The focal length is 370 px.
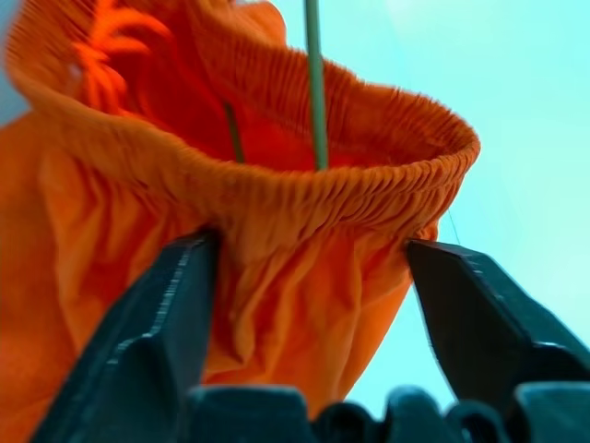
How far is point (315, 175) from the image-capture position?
7.8 centimetres

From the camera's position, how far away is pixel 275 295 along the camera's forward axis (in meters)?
0.104

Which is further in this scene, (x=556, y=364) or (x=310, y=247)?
(x=310, y=247)

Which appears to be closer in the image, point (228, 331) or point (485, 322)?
point (485, 322)

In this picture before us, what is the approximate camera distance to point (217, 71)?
122 mm

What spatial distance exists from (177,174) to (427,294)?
67 mm

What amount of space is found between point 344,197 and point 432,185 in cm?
2.5

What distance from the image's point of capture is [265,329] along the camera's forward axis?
10.7cm

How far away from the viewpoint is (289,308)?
107mm

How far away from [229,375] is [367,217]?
6.1 cm

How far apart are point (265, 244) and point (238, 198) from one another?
0.016 metres

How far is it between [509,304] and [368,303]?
0.051m

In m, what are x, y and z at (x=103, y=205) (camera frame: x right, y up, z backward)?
(-0.055, 0.005, -0.107)

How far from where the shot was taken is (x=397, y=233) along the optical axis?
0.103 m

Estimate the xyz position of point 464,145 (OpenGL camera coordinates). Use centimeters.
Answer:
(4.8, 2.1, -9.9)

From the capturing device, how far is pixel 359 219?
0.095 metres

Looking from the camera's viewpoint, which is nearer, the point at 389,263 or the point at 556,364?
the point at 556,364

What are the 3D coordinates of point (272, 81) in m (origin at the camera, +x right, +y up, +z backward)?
(-0.005, 0.043, -0.113)

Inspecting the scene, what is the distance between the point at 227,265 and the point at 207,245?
0.048 ft

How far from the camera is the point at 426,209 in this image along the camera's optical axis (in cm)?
9.7

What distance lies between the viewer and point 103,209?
0.107 meters
